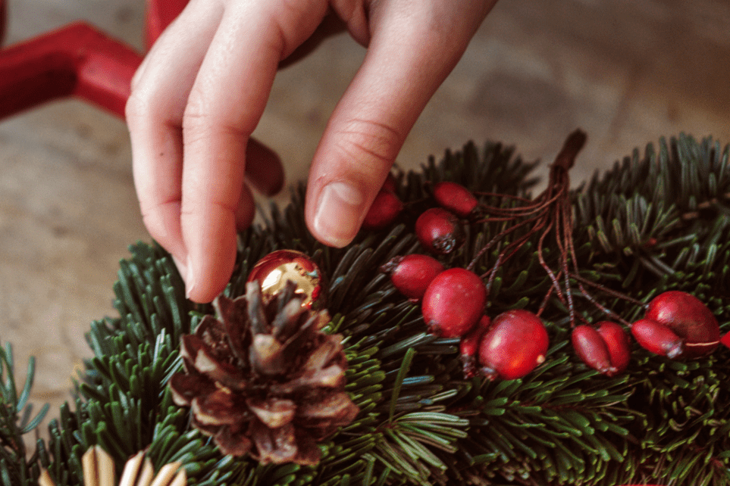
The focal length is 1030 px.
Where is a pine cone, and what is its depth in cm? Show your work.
Position in the image: (264, 377)
Edges: (204, 321), (330, 435)
Apparent size = sqrt((330 - 204)**2 + (435 - 321)**2) = 170 px
True size ~ 4.1 cm
Distance = focal length * true size / apparent size = 1030 * 4.1 / 170 = 24.8 cm
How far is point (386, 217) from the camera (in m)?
0.30
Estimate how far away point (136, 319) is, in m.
0.29
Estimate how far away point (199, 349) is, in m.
0.25
